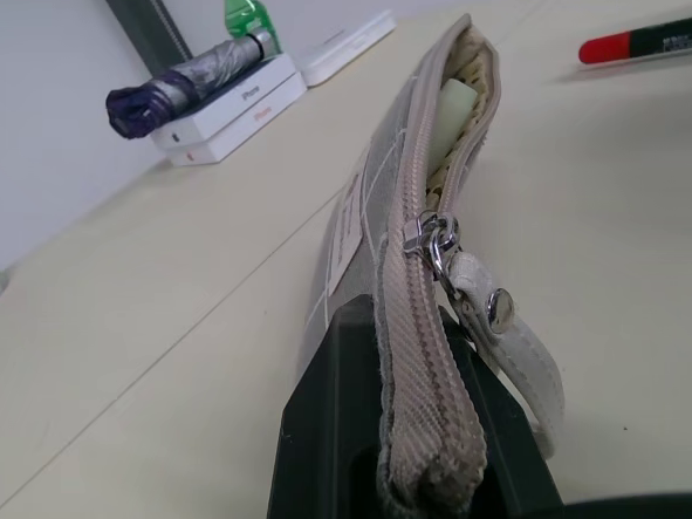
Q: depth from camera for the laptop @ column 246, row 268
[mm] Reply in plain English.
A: I can't find the laptop in this picture.
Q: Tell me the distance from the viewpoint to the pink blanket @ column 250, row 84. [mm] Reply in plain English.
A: This image doesn't seem to have a pink blanket in it.
Q: Depth-wise, which is further back, point column 233, row 34 or point column 429, row 348? Reply in plain English.
A: Looking at point column 233, row 34 and point column 429, row 348, the one further back is point column 233, row 34.
Q: How far into the scene is point column 372, row 402, counting from the camera, in mm? Reply in plain English.
A: The camera sees point column 372, row 402 at a depth of 62 mm.
Q: Do you have the grid pouch in sight? (yes/no)
A: yes
